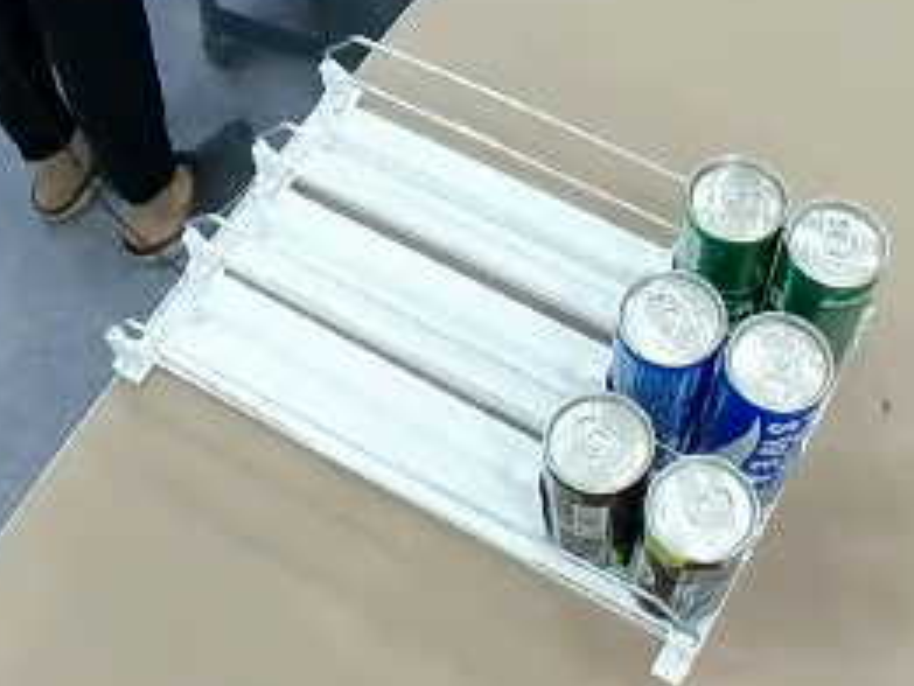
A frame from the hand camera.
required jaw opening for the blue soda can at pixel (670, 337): 47mm
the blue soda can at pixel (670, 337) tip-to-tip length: 71mm
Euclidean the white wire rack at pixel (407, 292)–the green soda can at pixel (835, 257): 267mm
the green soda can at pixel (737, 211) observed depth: 610mm
